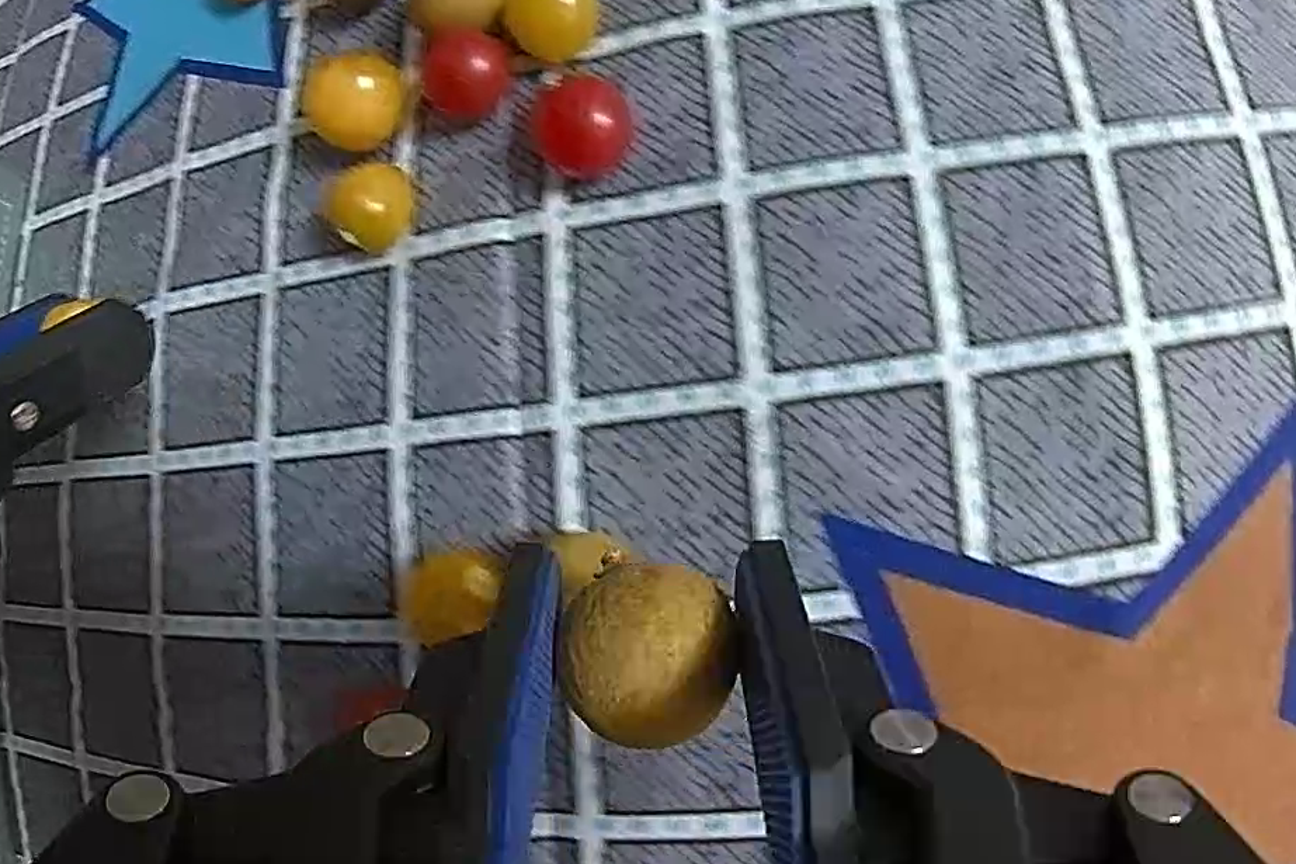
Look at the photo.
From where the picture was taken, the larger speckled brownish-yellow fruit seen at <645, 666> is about 10 cm away.
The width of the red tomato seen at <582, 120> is 2 cm.
